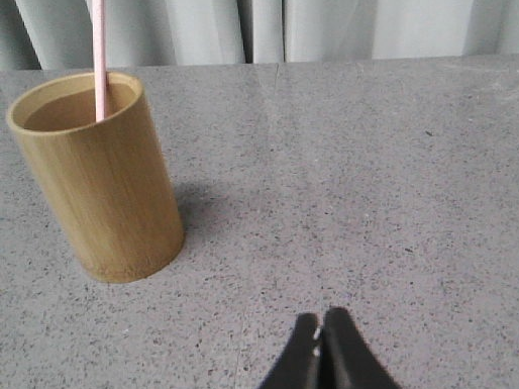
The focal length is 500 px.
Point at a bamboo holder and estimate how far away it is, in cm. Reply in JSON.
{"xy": [99, 173], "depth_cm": 30.4}
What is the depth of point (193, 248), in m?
0.39
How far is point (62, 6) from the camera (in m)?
0.64
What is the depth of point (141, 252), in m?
0.35
